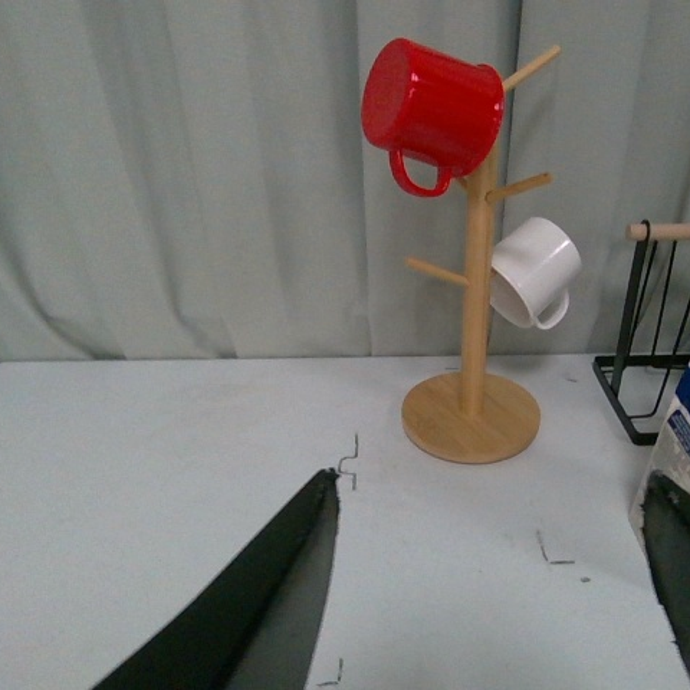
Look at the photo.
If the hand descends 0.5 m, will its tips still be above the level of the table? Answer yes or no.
no
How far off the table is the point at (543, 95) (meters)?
about 0.269 m
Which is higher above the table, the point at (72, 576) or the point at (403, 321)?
the point at (403, 321)
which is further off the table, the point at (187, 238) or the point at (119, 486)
the point at (187, 238)
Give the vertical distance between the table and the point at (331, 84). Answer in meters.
about 0.277 m
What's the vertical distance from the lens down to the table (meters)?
about 0.322 m
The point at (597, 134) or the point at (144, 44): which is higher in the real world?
the point at (144, 44)
